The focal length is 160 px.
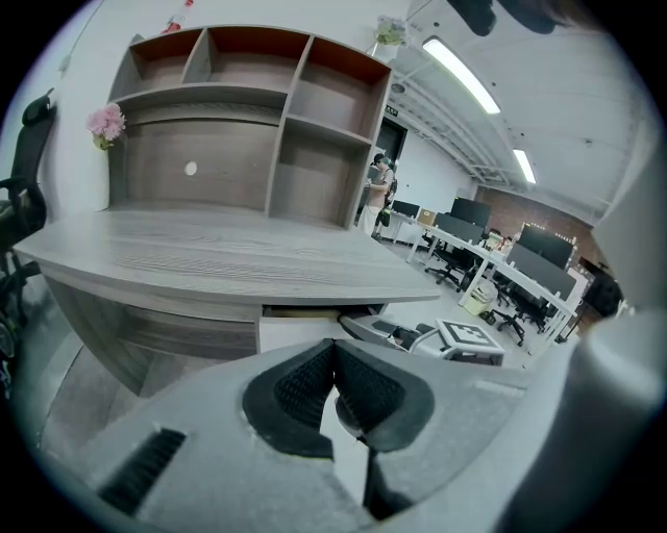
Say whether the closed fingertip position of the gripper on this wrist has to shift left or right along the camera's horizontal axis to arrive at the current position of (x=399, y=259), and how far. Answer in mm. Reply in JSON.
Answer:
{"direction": "right", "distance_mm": 148}

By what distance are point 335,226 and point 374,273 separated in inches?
11.04

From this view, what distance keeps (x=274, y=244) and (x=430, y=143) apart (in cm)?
446.9

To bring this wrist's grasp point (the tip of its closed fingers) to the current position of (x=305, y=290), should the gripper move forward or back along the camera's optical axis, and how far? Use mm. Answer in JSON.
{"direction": "forward", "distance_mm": 61}

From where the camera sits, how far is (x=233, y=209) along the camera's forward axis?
398mm

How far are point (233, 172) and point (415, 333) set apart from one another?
62.0 centimetres

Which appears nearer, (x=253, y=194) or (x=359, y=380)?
(x=359, y=380)

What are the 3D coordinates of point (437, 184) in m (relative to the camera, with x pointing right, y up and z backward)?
(2.627, 2.022, -3.315)

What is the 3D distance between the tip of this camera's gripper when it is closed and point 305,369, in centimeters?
4.1

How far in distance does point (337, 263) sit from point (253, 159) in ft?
1.483

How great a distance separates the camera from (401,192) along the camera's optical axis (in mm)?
3278

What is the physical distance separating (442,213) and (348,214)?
2.325m

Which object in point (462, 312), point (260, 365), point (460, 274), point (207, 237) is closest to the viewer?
point (260, 365)

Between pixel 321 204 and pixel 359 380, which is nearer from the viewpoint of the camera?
pixel 359 380

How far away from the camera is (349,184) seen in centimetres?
49.7

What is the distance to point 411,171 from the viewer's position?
3.065 meters

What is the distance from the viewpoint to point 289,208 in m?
0.516

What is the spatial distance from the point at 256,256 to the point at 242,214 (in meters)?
0.241

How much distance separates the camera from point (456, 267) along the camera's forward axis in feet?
6.637

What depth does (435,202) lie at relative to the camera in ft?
11.623

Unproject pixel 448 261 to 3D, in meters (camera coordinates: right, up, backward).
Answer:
(1.761, 0.039, -2.095)

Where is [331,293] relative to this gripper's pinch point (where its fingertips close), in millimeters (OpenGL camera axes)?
(-10, 20, -69)

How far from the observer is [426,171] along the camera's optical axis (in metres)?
3.112

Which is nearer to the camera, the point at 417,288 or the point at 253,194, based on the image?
the point at 417,288

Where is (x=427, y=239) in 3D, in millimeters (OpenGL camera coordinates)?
(2249, 584, -3403)

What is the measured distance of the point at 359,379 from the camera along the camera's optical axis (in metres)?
0.079

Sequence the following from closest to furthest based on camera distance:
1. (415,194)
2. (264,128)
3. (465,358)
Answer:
(465,358) → (264,128) → (415,194)
